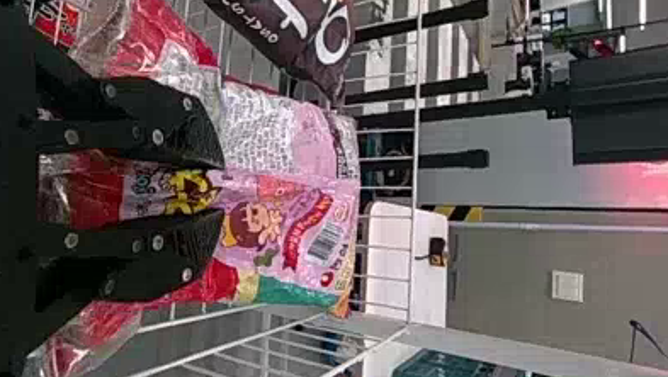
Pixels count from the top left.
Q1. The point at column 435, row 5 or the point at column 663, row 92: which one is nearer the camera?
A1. the point at column 663, row 92

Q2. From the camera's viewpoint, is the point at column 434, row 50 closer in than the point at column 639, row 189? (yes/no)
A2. no

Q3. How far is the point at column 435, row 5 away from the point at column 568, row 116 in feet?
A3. 11.1 ft

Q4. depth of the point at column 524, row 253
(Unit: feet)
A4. 5.6 ft

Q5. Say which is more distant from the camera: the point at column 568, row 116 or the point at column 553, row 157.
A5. the point at column 553, row 157

